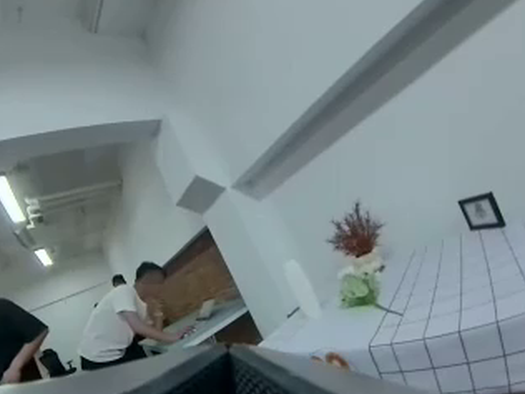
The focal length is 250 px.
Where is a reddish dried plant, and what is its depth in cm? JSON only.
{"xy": [356, 233], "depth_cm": 90.0}
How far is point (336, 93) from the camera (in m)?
1.00
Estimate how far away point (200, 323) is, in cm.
182.2
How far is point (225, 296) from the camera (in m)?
2.38
